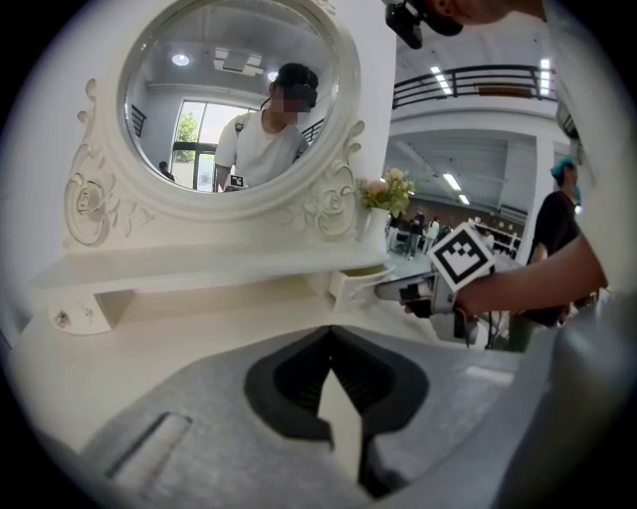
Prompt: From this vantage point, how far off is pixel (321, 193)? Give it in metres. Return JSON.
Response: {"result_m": 0.327}

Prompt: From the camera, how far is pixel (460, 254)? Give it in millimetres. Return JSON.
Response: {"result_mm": 149}

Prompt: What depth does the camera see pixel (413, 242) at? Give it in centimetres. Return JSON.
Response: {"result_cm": 427.7}

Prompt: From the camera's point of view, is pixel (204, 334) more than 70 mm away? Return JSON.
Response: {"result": true}

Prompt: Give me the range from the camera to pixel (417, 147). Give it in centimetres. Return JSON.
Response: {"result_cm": 252.1}

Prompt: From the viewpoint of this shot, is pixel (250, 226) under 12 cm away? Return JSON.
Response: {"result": false}

